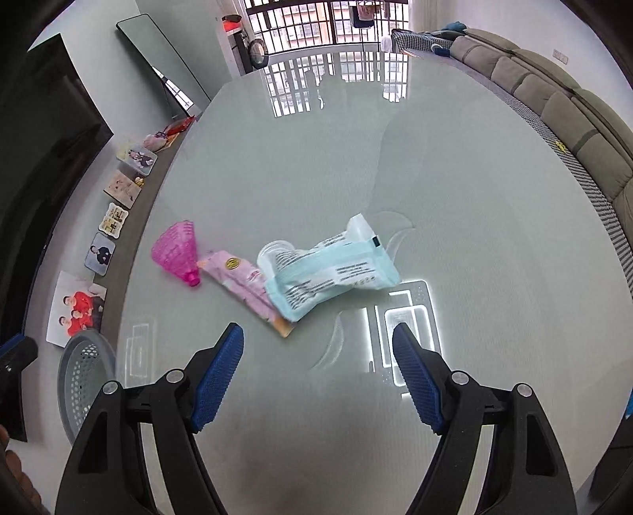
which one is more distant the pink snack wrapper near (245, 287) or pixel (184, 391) the pink snack wrapper near (245, 287)
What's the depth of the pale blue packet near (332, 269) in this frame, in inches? 7.5 inches
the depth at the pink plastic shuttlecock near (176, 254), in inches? 9.3 inches
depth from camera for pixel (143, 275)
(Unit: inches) 10.7 inches
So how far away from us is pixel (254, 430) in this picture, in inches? 7.0 inches
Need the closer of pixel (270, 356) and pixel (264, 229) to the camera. pixel (270, 356)
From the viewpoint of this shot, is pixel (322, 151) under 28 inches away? yes
